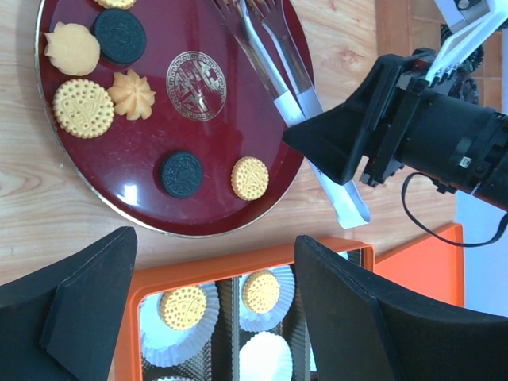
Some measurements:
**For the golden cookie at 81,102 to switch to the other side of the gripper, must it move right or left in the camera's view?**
Right.

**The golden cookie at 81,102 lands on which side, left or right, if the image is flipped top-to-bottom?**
Left.

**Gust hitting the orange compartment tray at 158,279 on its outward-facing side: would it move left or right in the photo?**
Right.

